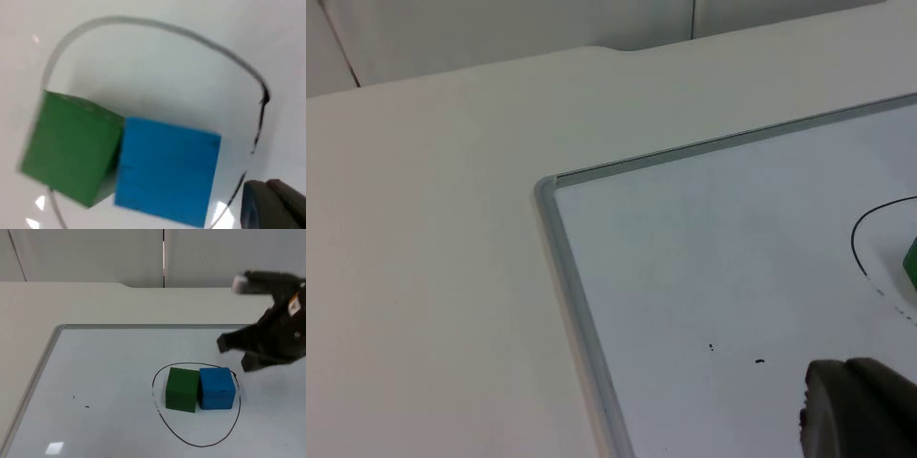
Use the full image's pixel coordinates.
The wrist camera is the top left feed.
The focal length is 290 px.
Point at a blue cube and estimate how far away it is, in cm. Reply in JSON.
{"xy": [167, 169], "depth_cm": 15.1}
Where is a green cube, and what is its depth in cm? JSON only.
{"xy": [72, 148], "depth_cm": 16.1}
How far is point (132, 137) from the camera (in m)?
0.154
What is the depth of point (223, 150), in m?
0.195
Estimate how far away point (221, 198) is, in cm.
19.6
